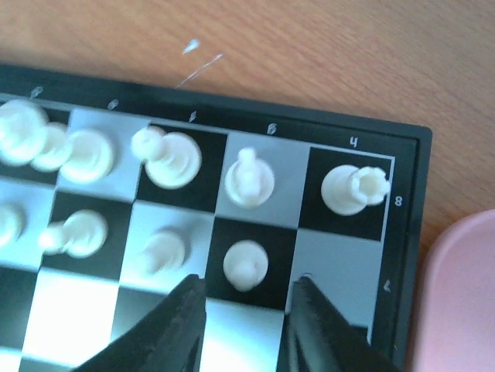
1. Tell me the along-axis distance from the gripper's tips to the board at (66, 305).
1.0 centimeters
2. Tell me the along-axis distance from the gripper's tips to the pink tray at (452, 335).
1.4 centimeters
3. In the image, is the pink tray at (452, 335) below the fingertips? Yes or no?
yes
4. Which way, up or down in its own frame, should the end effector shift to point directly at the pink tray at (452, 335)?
down
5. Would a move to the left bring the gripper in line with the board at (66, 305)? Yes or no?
yes
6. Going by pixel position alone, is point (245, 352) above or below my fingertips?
below
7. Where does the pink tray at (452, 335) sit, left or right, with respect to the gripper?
right
